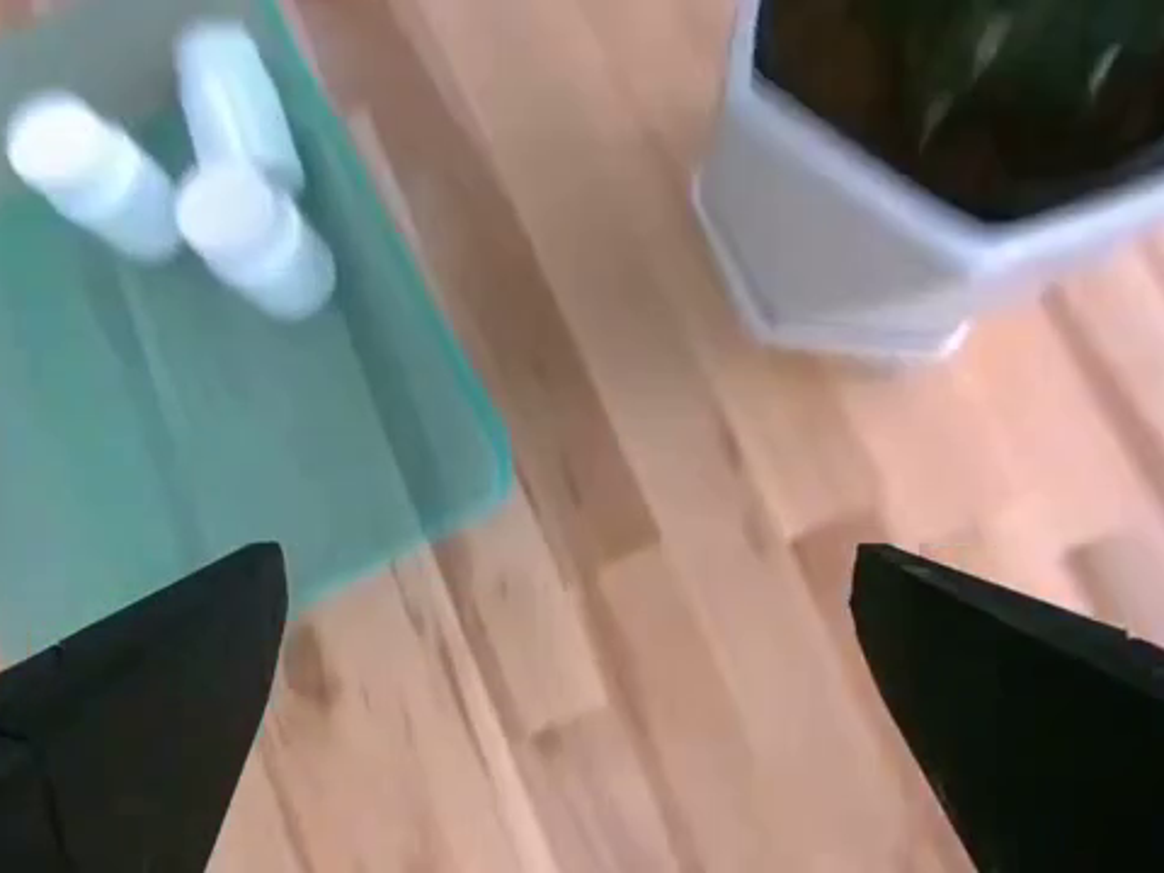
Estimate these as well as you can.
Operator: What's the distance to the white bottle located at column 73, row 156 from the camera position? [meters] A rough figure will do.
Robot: The white bottle located at column 73, row 156 sits about 0.29 m away.
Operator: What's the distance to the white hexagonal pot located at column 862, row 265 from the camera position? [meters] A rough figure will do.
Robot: The white hexagonal pot located at column 862, row 265 sits about 0.22 m away.
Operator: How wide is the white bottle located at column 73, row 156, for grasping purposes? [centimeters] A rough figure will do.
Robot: 4 cm, roughly.
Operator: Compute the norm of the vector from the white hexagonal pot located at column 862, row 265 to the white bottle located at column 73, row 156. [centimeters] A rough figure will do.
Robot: About 27 cm.
